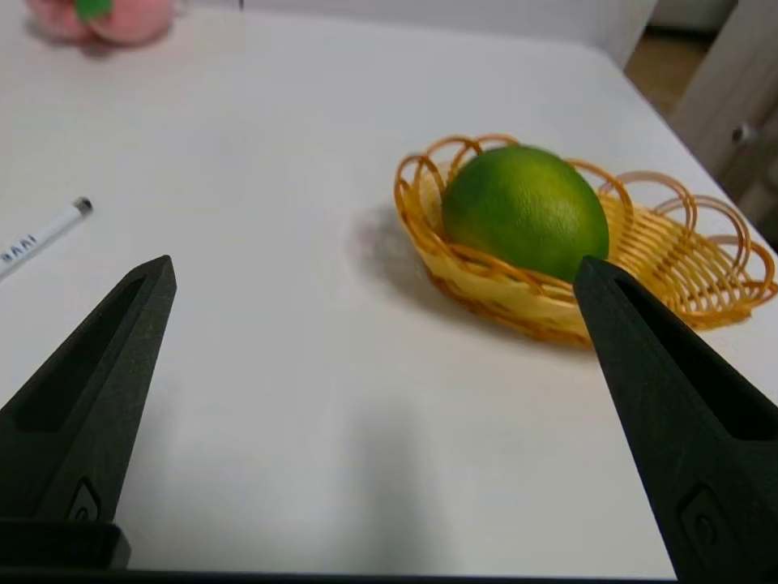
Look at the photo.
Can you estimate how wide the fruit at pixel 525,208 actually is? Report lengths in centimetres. approximately 5.6 cm
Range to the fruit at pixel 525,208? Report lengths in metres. approximately 0.233 m
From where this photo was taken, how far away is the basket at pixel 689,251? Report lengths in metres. approximately 0.248 m
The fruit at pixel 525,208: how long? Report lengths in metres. approximately 0.079 m
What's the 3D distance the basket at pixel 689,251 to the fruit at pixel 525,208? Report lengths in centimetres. approximately 8.7 cm
